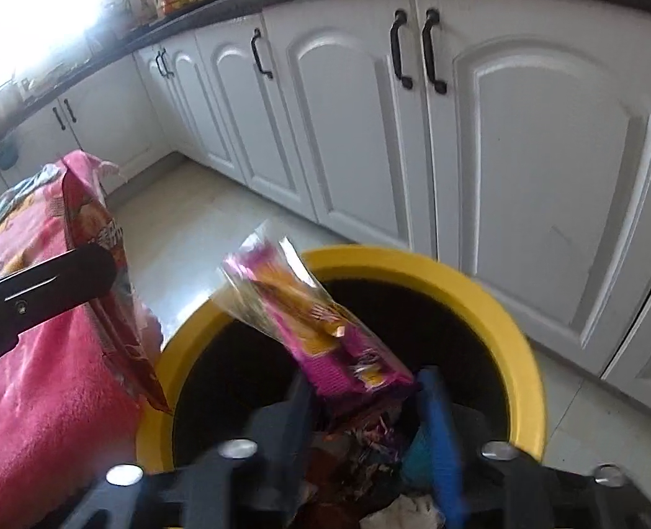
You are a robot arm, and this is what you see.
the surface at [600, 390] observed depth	59 centimeters.
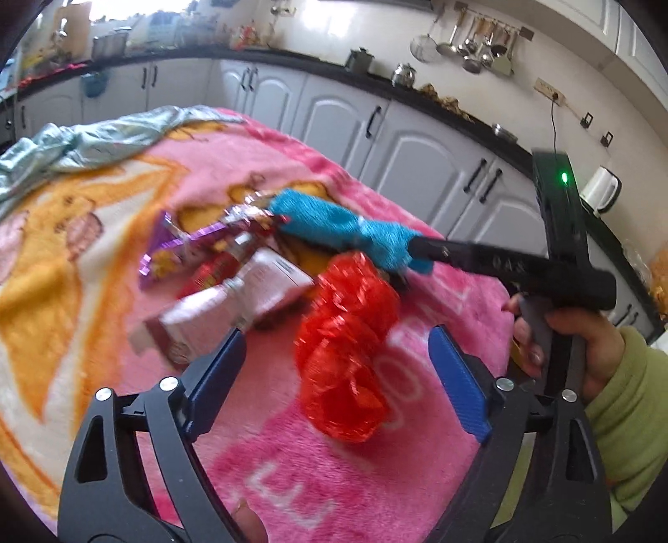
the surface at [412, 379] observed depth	18 centimeters.
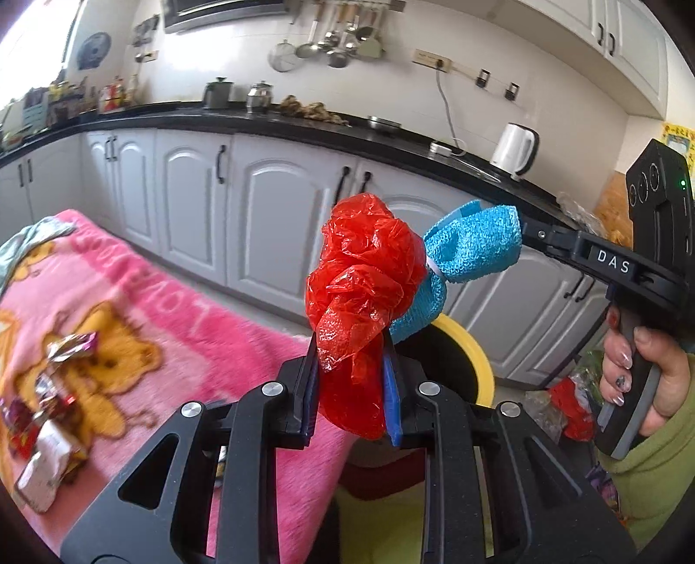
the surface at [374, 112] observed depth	103 centimeters.
